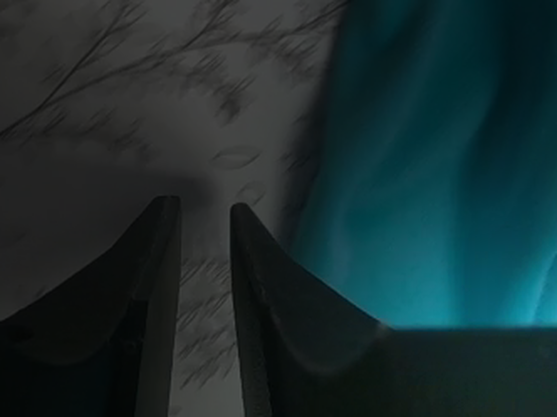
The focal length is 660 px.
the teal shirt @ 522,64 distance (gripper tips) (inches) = 3.3
